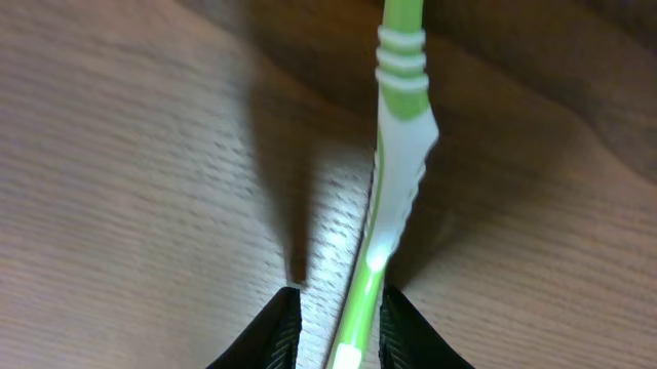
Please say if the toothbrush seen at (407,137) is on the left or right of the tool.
right

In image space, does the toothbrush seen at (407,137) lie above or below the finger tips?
above

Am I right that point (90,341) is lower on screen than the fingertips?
yes

